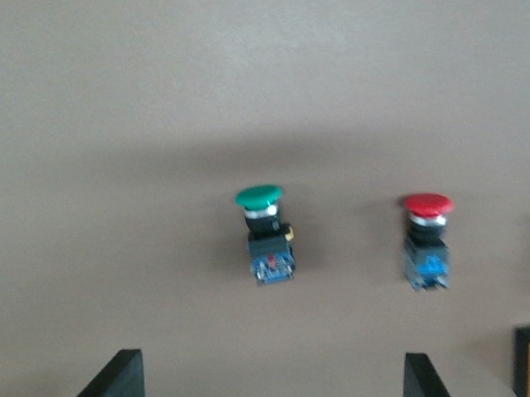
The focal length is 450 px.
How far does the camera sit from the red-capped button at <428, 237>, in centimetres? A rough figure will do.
Roughly 36 cm.
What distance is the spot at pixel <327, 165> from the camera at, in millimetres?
380 mm from the camera.
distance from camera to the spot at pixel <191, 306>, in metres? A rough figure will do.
I'd estimate 0.41 m.
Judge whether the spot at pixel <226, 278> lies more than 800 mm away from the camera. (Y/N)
N
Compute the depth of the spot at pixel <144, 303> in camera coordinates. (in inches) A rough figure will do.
Estimated at 16 in.
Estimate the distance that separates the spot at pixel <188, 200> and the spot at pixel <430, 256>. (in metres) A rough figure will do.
I get 0.21 m.
